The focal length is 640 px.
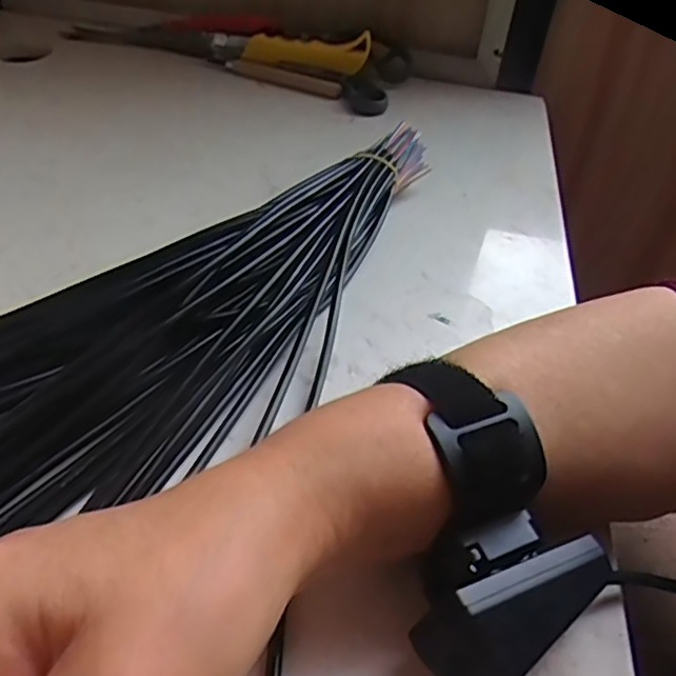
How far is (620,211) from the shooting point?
73.2 cm

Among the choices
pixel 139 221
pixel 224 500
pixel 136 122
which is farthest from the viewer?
pixel 136 122

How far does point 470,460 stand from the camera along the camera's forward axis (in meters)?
0.197

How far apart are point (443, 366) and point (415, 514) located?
0.179 feet

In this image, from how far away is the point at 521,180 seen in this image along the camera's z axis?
48.0cm

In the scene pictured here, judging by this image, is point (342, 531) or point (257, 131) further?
point (257, 131)

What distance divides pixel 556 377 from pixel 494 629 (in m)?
0.086

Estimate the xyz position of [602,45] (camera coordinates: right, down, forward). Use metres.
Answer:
(0.216, -0.239, 0.526)

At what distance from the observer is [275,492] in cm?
16.8

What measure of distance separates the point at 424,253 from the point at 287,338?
0.419ft

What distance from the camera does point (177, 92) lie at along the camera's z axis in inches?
21.08

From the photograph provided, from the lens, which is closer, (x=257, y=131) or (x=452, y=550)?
(x=452, y=550)

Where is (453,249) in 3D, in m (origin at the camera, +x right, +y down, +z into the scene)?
(0.073, -0.057, 0.409)

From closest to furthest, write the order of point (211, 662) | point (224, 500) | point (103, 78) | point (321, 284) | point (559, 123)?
point (211, 662) → point (224, 500) → point (321, 284) → point (103, 78) → point (559, 123)

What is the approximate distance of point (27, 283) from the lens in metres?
0.342

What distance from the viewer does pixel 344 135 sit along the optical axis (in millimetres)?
505

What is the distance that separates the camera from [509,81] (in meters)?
0.657

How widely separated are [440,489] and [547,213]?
1.015 feet

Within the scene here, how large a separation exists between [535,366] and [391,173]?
221 mm

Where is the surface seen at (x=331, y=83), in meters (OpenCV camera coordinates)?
(-0.006, -0.221, 0.560)

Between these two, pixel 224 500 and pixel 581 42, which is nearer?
pixel 224 500

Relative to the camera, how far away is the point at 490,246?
16.39 inches

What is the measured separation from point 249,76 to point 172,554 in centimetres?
51.7
